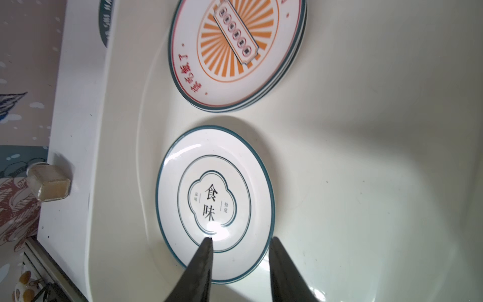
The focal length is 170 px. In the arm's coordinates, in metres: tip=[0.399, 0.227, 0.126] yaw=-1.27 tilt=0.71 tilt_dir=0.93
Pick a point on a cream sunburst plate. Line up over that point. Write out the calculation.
Cream sunburst plate: pixel (234, 41)
Spot straight below the gripper: (283, 206)
Gap right in the picture ~ -0.051 m
Gap up in the picture ~ 0.180 m
Picture right, in the arm's axes = (cos(yaw), sin(yaw)) = (cos(-1.27), sin(-1.27)) = (0.296, -0.955)
Picture up, in the arm's axes = (-sin(yaw), cos(yaw)) = (0.955, 0.296)
Move = gap right * picture right + gap up * picture up = -0.051 * (0.296, -0.955) + 0.180 * (0.955, 0.296) = (0.157, 0.102) m
Goal = tip + move = (0.399, 0.227) + (0.157, 0.102) = (0.556, 0.329) m
Length of the move = sqrt(0.157**2 + 0.102**2) = 0.187 m
Lined up already (within 0.02 m)? 0.187 >= 0.02, so no
